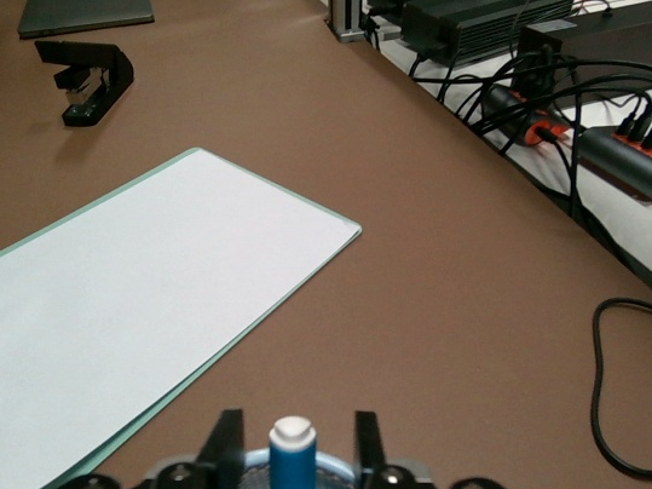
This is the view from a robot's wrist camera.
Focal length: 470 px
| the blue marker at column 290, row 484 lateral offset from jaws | left 0.002 m |
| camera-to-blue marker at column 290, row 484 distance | 0.142 m |
